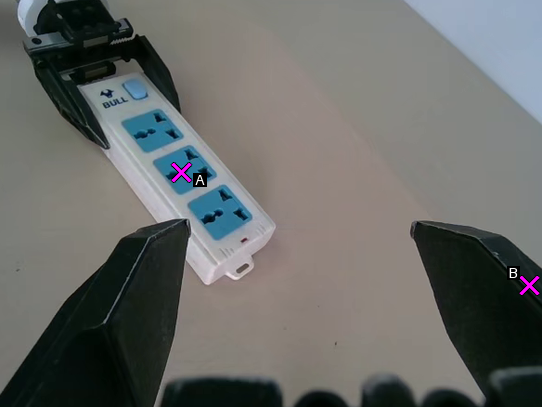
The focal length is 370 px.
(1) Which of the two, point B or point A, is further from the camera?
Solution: point A
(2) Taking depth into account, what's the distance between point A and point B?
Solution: 0.23 metres
